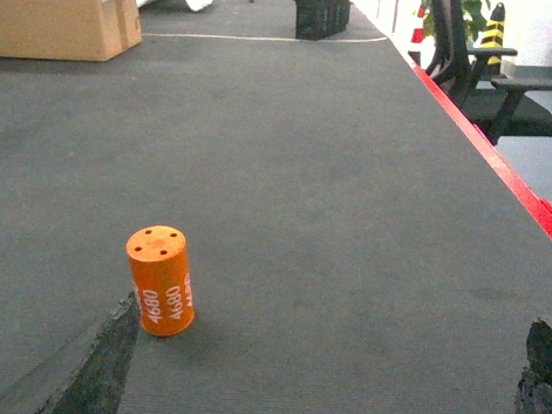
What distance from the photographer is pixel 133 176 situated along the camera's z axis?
637 mm

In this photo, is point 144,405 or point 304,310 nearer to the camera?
point 144,405

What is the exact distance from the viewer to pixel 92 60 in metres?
1.157

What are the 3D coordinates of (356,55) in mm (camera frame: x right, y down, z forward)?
(219, -409, 1282)

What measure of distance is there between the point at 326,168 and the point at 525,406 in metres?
0.586

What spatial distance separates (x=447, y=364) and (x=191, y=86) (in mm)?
804

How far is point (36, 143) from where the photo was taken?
28.65 inches

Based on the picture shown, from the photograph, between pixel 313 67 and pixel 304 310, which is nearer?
pixel 304 310

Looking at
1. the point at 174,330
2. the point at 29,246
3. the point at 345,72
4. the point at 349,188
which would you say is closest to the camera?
the point at 174,330

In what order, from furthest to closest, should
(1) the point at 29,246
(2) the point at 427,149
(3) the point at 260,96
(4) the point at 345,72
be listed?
(4) the point at 345,72 → (3) the point at 260,96 → (2) the point at 427,149 → (1) the point at 29,246

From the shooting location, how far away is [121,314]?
0.309ft

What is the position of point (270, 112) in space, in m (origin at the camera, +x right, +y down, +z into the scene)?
(-0.011, -0.176, 0.878)

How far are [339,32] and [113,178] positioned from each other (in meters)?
1.171

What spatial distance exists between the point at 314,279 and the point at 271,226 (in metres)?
0.102

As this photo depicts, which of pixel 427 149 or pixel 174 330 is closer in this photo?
pixel 174 330

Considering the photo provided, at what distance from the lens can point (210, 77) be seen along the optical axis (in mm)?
1061

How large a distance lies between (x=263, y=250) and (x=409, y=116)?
513 millimetres

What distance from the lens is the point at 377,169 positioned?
67.9 cm

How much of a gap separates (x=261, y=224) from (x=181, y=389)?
0.232m

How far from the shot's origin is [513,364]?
0.372 m

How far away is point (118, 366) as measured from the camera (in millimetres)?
92

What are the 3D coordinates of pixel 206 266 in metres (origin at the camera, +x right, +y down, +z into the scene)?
(-0.068, 0.059, 0.464)

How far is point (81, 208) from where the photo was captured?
22.01 inches
